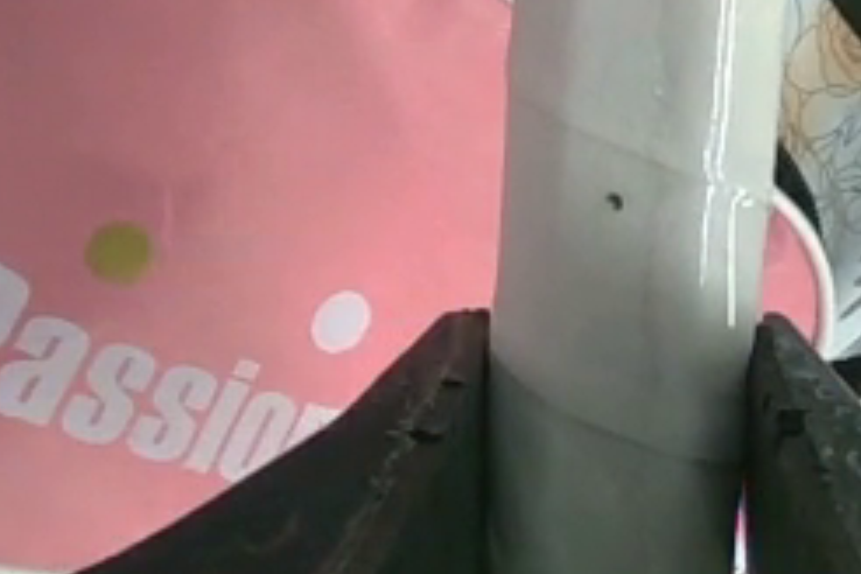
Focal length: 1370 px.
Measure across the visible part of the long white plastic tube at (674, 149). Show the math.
Real span ≈ 2.4 cm
Endpoints: (510, 140), (772, 155)
Span in pixels = sqrt((772 - 510)^2 + (155 - 140)^2) = 262 px
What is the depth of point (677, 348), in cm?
12.2
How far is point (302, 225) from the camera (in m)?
0.20
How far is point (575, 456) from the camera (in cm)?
12.3
